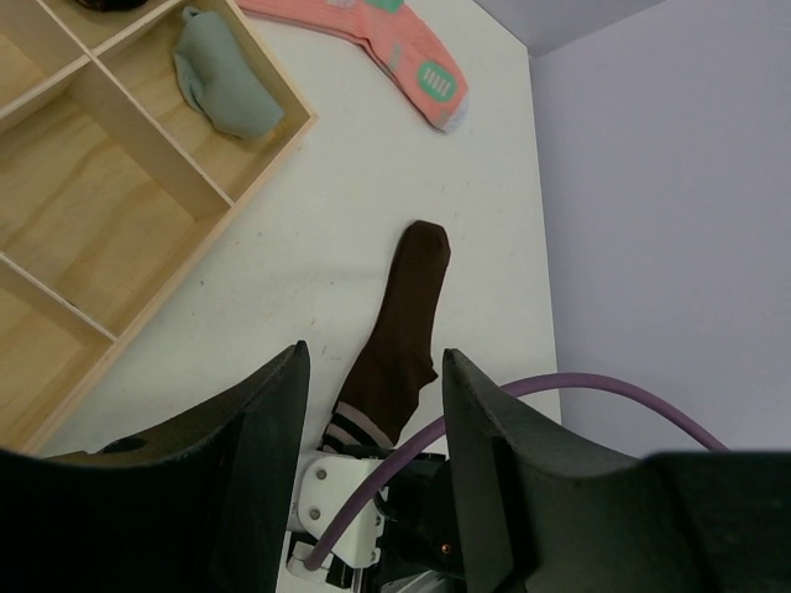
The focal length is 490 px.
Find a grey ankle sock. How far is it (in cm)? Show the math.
Position in the image: (220, 87)
Edges: (184, 98), (244, 58)
Apparent size = sqrt((244 - 184)^2 + (98 - 58)^2) = 72 px
Actual size: about 5.1 cm
Depth = focal length * actual size / apparent size = 490 * 5.1 / 72 = 34.7 cm
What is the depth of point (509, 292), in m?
0.69
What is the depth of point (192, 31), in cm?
31.3
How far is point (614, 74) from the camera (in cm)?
76.8
